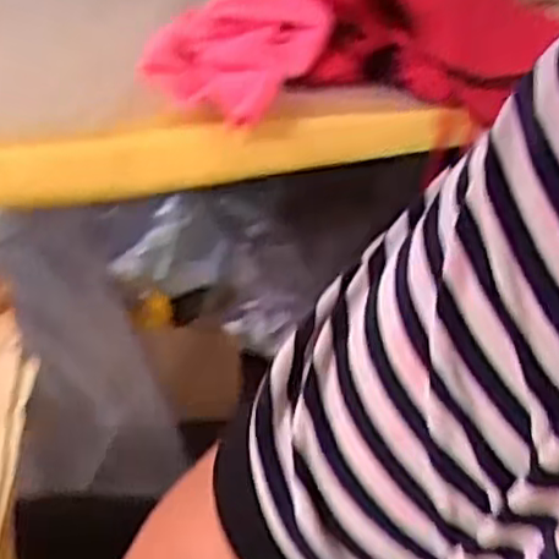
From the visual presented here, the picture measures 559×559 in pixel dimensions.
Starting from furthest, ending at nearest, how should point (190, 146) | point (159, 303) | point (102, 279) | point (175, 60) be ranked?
point (102, 279) > point (159, 303) > point (175, 60) > point (190, 146)

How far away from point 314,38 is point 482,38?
0.181 m

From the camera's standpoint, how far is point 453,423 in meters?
0.239

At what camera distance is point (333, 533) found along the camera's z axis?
26.4 cm

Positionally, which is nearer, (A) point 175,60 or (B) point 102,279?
(A) point 175,60

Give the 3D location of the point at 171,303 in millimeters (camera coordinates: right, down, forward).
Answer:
(-145, 33, 1121)

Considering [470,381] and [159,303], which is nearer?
[470,381]

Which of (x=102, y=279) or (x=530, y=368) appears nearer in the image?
(x=530, y=368)

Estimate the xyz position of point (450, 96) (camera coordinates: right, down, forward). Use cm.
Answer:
(17.3, -18.6, 89.3)

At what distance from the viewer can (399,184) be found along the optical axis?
1.148m

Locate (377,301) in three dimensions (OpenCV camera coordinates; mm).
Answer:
(32, 8, 283)

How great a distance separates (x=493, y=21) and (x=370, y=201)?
30.3 centimetres

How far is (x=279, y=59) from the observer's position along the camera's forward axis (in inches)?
34.36

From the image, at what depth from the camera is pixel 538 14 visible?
992mm

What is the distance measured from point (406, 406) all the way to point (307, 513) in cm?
4.7

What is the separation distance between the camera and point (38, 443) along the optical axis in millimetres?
879

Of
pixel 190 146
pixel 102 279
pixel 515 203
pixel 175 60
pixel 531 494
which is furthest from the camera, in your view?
pixel 102 279

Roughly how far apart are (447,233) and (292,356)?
0.234 ft

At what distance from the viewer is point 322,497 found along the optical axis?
263mm

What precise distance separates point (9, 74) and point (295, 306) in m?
0.491

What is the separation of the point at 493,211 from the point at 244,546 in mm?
737

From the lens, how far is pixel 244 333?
106.3 centimetres

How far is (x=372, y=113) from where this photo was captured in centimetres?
85.9
